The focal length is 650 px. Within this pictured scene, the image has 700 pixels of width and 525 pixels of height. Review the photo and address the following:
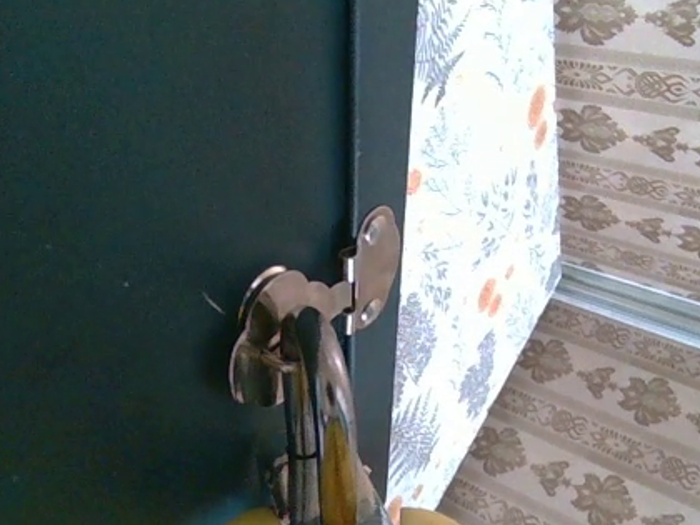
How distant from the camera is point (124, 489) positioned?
0.082 m

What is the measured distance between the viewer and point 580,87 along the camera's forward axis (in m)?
0.648

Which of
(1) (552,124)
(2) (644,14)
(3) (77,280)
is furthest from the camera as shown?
(1) (552,124)

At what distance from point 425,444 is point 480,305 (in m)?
0.149

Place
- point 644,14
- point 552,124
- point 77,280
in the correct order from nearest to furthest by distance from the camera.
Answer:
point 77,280 → point 644,14 → point 552,124

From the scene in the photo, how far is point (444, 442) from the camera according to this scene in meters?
0.695

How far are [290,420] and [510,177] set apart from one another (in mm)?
547

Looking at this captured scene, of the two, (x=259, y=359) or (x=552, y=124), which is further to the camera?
(x=552, y=124)

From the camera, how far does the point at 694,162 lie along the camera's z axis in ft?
2.128

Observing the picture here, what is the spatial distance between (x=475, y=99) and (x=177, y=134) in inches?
17.58

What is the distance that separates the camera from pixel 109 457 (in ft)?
0.257

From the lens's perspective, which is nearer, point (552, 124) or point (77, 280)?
point (77, 280)

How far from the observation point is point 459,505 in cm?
80.1

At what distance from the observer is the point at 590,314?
899mm

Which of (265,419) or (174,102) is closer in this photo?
(174,102)

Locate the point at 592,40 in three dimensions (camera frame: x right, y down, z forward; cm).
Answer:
(21.6, -19.7, 60.0)

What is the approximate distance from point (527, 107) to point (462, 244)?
13.6 cm

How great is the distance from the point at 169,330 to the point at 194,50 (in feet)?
0.107

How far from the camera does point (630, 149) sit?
678 mm

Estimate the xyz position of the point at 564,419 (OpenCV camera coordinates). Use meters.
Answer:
(0.275, 0.202, 0.828)

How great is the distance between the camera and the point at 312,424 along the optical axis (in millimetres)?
84

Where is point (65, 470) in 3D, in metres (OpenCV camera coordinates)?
(-0.034, 0.025, 0.074)

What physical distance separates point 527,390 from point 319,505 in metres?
0.827
